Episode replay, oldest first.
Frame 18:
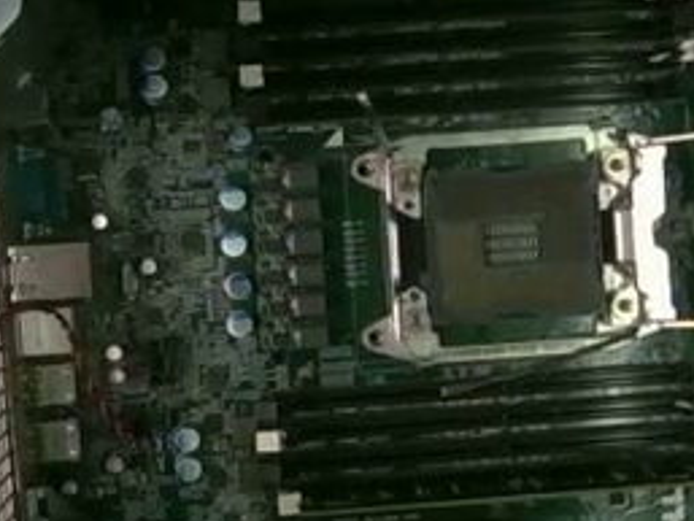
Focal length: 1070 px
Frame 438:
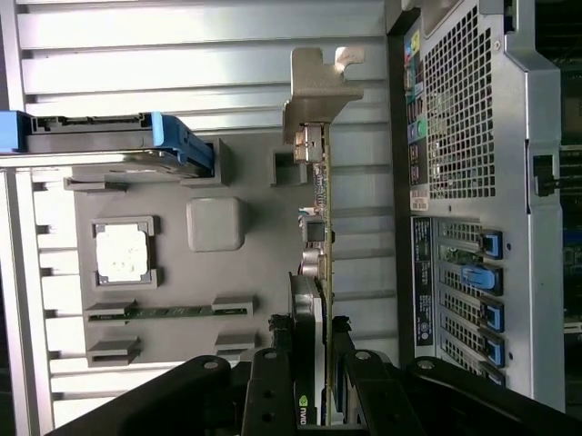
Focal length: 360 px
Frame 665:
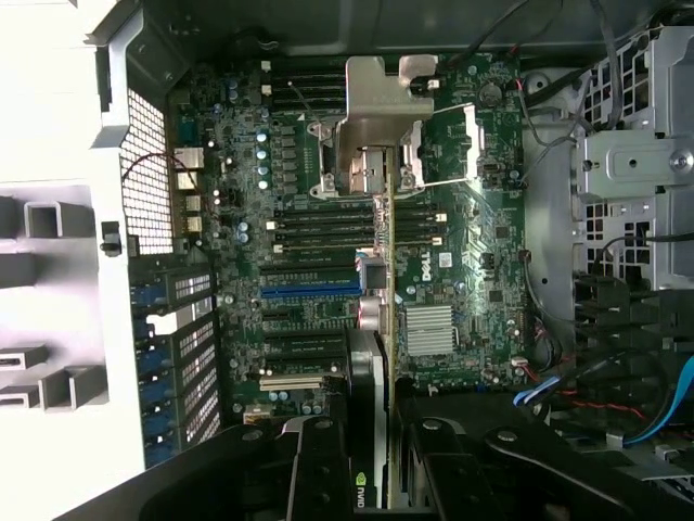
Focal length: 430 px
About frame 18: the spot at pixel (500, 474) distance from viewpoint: 14.2 inches
